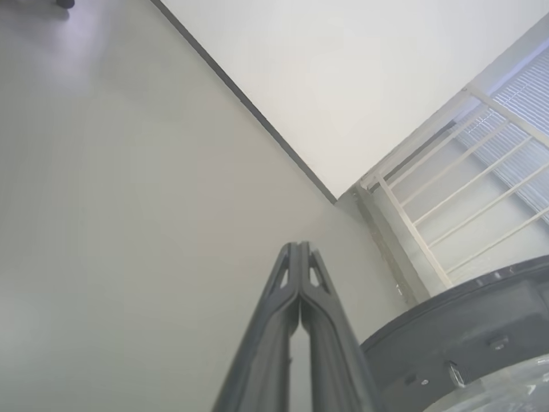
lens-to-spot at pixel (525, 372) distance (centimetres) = 22
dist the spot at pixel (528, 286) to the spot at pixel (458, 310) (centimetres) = 6
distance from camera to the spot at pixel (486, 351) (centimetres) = 21
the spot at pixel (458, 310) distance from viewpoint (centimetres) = 21
